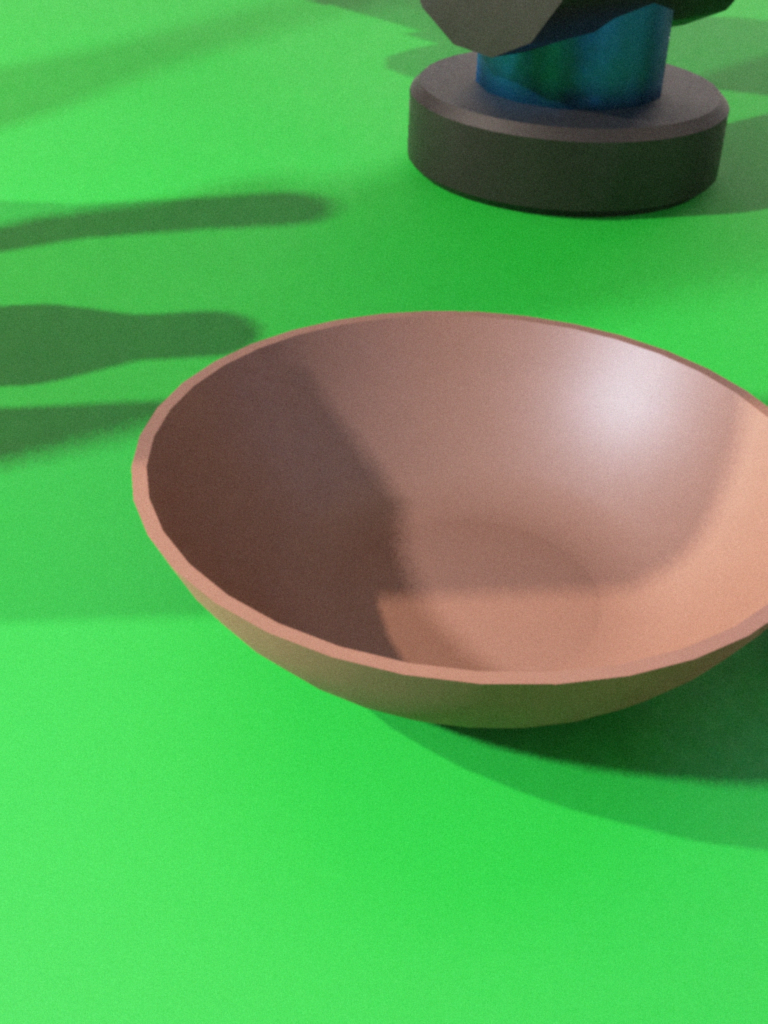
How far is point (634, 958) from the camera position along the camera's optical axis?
0.671 feet

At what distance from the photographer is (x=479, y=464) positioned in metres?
0.313

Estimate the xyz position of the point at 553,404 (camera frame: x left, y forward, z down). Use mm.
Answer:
(-43, 313, -27)

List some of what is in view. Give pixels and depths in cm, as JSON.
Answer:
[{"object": "bowl", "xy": [466, 513], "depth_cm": 30.5}]

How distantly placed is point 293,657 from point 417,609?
0.214ft

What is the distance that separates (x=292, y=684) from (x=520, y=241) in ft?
0.855

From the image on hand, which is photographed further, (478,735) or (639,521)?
(639,521)

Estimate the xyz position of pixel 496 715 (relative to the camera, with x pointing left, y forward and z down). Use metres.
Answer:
(-0.019, 0.212, 0.035)

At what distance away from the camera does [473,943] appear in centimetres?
20.6

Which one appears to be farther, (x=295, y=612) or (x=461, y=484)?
(x=461, y=484)

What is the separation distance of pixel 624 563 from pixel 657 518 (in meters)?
0.013

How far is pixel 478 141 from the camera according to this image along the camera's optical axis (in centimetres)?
48.4

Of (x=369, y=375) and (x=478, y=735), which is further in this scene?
(x=369, y=375)

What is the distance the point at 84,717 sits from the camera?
0.248 meters

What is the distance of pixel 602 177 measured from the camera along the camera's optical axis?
0.478 metres

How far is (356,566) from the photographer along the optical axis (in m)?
0.286

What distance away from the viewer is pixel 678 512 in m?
0.287

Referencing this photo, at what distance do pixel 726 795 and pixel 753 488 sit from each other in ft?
0.234
